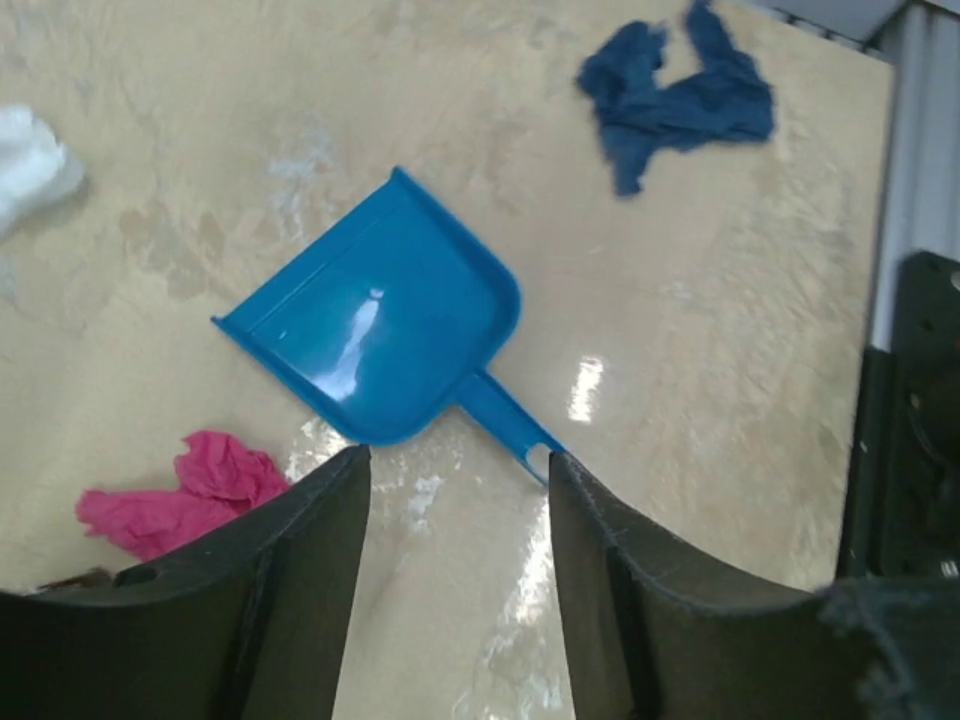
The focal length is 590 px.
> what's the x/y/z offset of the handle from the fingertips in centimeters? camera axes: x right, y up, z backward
[0.7, 0.5, -13.3]
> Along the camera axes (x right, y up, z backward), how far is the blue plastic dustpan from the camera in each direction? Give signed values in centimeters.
[-5.4, 2.1, -30.3]
